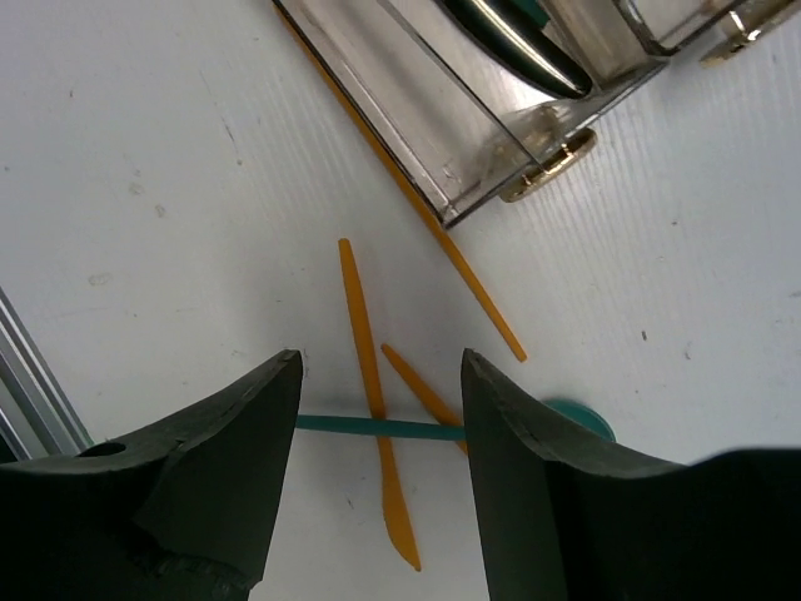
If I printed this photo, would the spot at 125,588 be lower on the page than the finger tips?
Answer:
Yes
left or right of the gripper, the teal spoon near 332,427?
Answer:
Left
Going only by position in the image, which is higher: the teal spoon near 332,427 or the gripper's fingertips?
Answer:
The gripper's fingertips
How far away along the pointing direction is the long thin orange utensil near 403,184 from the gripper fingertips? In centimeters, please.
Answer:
9.8 cm
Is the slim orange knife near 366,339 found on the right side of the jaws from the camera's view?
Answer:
No
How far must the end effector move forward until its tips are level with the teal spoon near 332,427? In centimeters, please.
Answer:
2.5 cm
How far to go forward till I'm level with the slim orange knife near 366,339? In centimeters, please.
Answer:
5.7 cm
